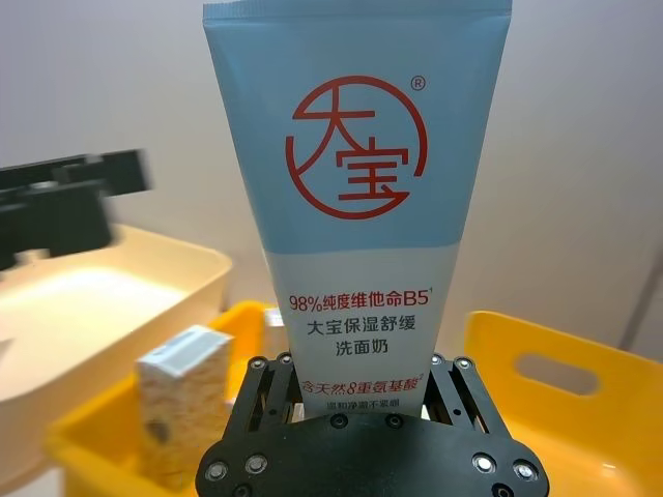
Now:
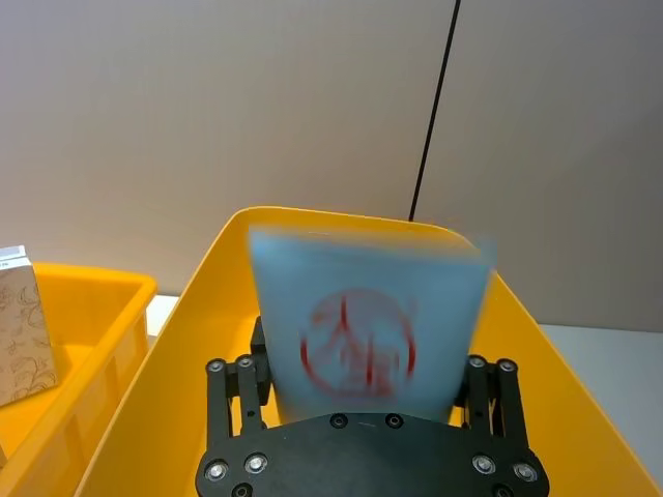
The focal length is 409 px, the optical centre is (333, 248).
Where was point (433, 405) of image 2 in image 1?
moved
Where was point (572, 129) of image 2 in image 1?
out of view
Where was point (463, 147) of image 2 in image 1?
out of view
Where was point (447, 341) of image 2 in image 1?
moved
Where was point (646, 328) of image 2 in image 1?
out of view
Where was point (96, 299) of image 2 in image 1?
hidden
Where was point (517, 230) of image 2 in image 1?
out of view
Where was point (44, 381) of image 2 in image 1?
hidden
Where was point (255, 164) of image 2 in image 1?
[484, 275]
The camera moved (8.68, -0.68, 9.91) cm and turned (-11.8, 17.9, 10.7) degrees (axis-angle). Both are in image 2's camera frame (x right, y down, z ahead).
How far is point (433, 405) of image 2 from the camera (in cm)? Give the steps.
In image 1: it moved, so can't triangulate
Estimated depth ~ 14.0 cm
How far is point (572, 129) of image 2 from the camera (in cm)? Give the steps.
In image 1: out of view, so can't triangulate
Estimated depth ~ 36.8 cm
